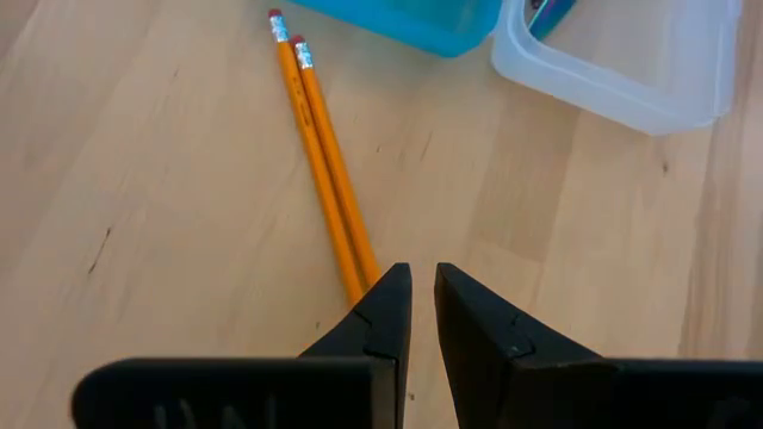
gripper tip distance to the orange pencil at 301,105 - 12.6 cm
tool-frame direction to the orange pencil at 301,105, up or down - up
